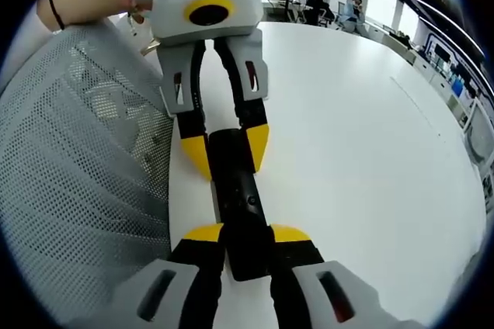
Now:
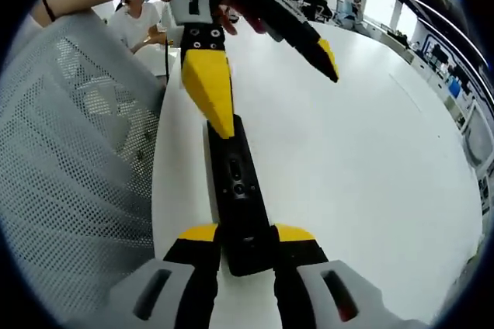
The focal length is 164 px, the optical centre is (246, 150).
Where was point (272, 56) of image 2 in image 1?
[278, 59]
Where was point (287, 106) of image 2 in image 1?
[290, 110]
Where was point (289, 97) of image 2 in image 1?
[292, 101]
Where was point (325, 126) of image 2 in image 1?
[327, 128]
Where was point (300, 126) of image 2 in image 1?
[302, 129]
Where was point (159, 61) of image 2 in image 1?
hidden
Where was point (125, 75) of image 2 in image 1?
[133, 80]
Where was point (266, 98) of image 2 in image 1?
[269, 103]
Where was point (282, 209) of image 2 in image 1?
[285, 208]
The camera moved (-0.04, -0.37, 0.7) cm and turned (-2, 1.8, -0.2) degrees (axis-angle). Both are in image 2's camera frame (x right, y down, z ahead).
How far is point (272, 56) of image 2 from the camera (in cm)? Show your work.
In image 1: (278, 59)
Lens distortion: too large to triangulate
Estimated depth ≈ 27.1 cm
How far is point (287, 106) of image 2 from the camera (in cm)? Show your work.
In image 1: (290, 110)
Lens distortion: small
Without the rotation = (290, 110) rotated by (2, -1.8, 0.2) degrees = (285, 104)
Shift in x = 285 − 287 = -2 px, too small to triangulate
Estimated depth ≈ 19.4 cm
